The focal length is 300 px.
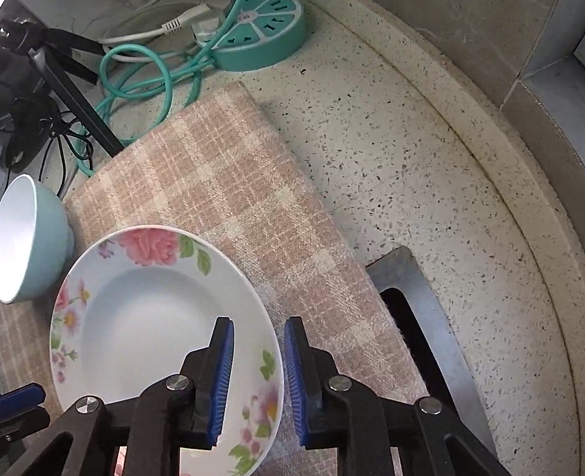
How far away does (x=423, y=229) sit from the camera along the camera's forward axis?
204 millimetres

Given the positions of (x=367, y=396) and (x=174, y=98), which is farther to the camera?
(x=174, y=98)

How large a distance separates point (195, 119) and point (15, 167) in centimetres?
35.8

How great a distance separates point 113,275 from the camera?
17.5 cm

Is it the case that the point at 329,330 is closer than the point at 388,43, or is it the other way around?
the point at 329,330

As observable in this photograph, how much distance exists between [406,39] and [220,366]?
26.2 cm

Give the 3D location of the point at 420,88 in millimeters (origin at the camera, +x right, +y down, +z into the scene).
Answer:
(116, -130, 222)

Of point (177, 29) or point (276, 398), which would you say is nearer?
point (276, 398)

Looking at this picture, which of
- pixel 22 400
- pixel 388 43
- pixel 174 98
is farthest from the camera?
pixel 174 98

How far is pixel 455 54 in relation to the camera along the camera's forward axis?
0.170 meters

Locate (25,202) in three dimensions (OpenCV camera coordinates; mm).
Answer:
(-234, -35, 184)

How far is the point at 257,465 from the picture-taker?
0.121 meters

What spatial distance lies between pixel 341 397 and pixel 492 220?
0.647 ft

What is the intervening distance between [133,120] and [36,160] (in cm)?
19.7

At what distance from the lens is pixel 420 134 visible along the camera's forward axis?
0.220 m

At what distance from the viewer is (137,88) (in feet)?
0.838

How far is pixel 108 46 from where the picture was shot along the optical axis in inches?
8.57

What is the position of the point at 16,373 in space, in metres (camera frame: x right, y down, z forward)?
(-0.308, 0.154, 0.202)

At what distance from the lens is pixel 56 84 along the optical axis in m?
0.174

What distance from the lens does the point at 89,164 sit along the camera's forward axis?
0.877ft

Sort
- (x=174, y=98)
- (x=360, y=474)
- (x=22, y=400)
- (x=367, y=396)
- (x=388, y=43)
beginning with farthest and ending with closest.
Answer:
(x=174, y=98) > (x=388, y=43) > (x=22, y=400) > (x=367, y=396) > (x=360, y=474)

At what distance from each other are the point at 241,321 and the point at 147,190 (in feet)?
0.429

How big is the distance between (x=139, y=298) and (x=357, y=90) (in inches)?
9.56
